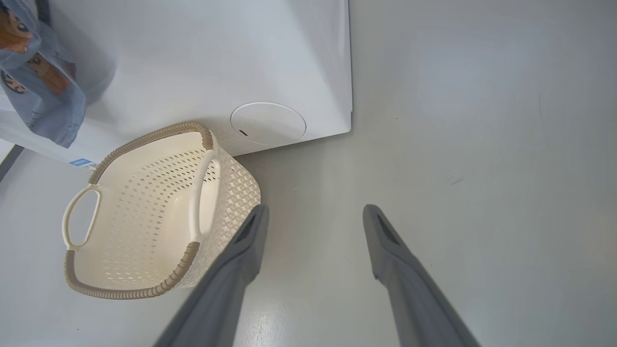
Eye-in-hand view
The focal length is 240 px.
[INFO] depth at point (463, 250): 10.0 in
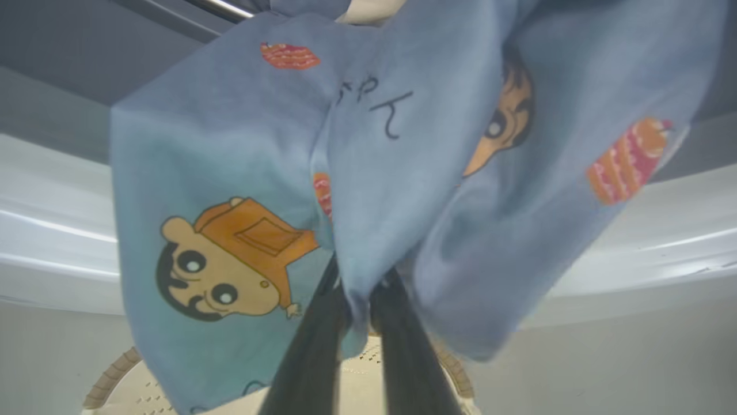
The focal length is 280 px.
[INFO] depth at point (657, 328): 17.3 in
